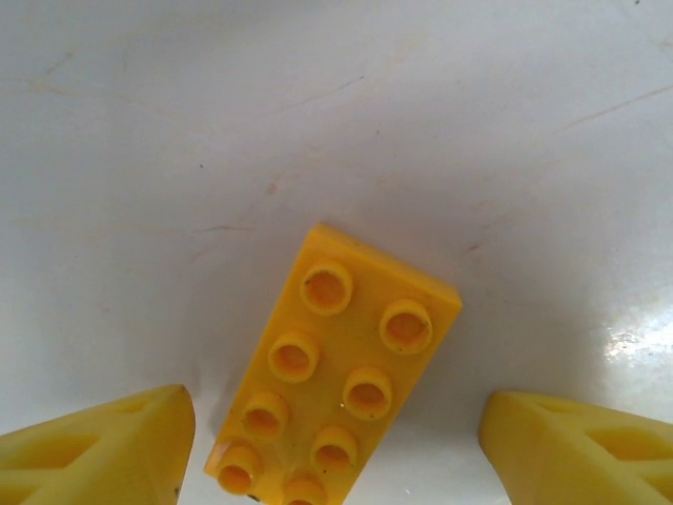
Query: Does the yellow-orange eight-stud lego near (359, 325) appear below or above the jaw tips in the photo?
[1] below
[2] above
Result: 2
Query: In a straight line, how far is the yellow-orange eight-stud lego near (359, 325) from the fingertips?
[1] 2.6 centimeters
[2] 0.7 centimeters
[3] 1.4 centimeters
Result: 1
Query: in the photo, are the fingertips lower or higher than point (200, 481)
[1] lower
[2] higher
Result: 2
